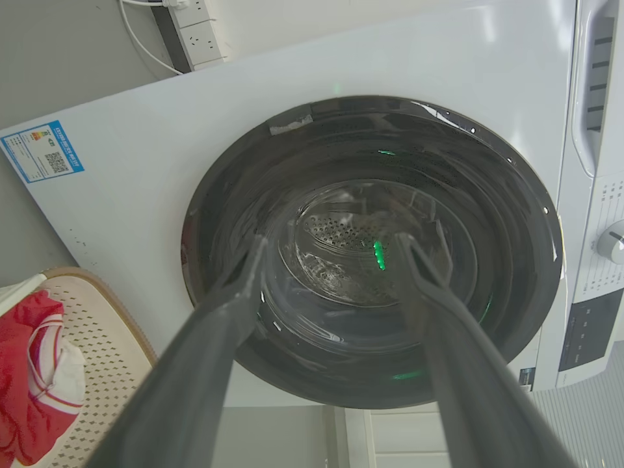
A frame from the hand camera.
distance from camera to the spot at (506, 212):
0.355 m
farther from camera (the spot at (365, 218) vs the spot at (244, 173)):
the spot at (365, 218)
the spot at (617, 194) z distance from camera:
0.374 m
